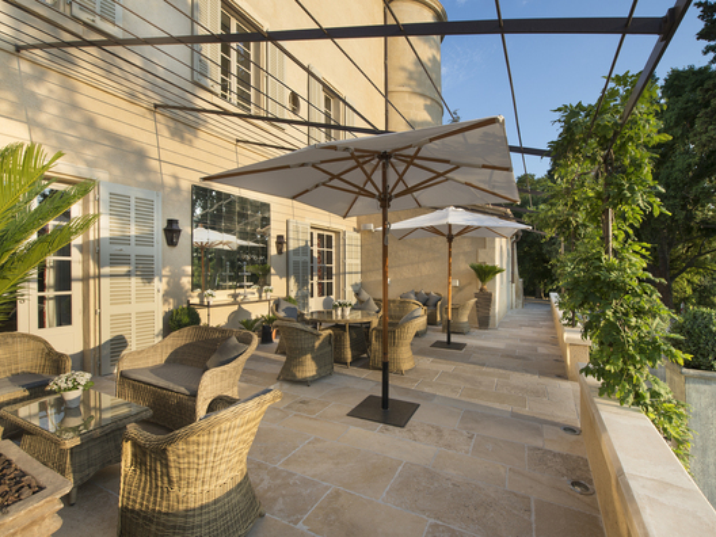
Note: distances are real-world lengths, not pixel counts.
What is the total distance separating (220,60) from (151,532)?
20.6ft

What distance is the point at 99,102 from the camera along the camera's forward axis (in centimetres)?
435

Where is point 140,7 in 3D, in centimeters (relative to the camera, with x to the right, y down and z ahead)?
(-277, -333, 461)

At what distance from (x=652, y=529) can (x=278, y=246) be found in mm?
6669

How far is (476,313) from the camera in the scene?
8.00 metres

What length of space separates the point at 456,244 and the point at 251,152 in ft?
15.8

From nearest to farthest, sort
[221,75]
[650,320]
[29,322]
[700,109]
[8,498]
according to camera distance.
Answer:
1. [8,498]
2. [650,320]
3. [29,322]
4. [221,75]
5. [700,109]

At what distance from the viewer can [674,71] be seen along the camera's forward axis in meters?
12.3

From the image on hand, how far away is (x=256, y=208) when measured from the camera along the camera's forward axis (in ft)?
21.6

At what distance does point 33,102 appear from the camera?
12.5 feet

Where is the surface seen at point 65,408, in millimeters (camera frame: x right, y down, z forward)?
(-1910, 918, 2373)

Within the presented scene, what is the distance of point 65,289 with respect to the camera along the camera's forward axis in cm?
419

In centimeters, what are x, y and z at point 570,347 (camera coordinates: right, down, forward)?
(260, 97, 433)

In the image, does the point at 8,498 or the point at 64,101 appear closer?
the point at 8,498

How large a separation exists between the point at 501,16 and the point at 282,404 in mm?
3467

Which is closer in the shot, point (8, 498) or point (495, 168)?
point (8, 498)

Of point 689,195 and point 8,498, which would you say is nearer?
point 8,498

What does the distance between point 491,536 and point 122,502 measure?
179 cm

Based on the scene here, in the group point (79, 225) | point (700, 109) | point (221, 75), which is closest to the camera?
point (79, 225)

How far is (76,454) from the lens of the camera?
2085mm

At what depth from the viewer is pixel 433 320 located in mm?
8114

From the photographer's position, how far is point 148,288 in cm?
481

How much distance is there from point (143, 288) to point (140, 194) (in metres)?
1.23
